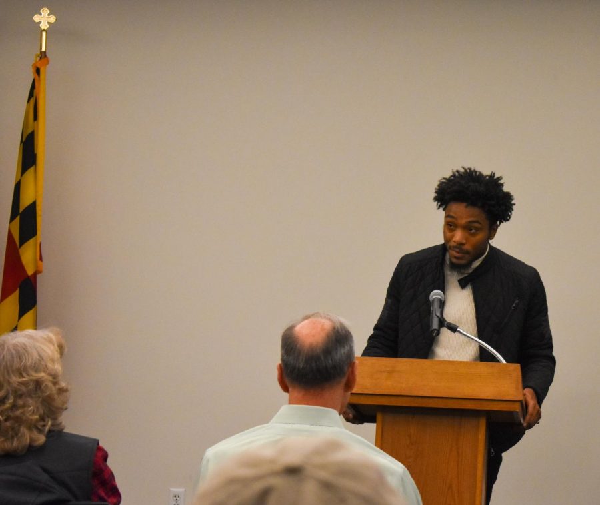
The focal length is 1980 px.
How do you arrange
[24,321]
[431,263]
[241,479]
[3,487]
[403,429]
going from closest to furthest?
[241,479] < [3,487] < [403,429] < [431,263] < [24,321]

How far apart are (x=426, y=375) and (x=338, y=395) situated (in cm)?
182

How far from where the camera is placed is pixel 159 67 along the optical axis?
37.5ft

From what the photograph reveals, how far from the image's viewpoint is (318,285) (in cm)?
1097

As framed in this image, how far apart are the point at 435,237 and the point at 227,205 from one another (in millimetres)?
1215

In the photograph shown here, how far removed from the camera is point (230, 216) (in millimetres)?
11195

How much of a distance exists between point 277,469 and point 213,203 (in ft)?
28.4

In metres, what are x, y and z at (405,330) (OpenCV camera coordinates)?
(0.40, 0.29, 7.48)

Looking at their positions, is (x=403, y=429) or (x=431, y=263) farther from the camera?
(x=431, y=263)

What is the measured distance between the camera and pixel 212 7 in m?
11.4

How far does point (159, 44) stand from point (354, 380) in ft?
23.8

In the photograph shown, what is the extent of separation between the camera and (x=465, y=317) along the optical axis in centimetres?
744

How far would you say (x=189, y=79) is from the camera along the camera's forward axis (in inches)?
448

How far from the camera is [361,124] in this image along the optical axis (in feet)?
36.3

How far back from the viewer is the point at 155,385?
11.1 meters

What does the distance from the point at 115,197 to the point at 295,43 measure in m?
1.36

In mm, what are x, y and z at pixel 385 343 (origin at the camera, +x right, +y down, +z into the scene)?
(332, 354, 7734)

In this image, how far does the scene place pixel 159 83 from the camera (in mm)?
11414

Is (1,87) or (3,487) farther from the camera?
(1,87)

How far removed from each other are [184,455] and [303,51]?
2380 mm

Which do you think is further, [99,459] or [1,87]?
[1,87]

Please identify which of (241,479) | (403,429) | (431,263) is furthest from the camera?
(431,263)

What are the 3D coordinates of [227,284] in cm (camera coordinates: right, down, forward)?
(-41, 18, 1113)
